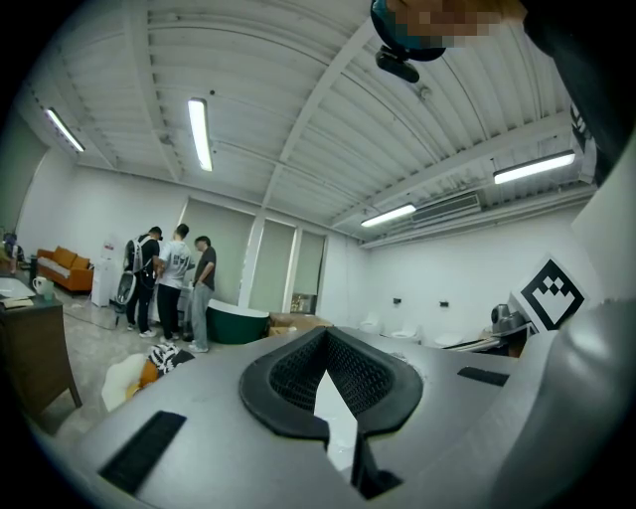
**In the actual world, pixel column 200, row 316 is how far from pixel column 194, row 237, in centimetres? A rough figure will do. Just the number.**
176

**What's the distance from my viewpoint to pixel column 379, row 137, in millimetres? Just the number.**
1373

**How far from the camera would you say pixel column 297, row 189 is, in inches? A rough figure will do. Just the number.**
102

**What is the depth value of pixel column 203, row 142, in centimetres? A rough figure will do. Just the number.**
120

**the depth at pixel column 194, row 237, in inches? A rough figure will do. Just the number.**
97

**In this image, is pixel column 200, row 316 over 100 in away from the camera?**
No.

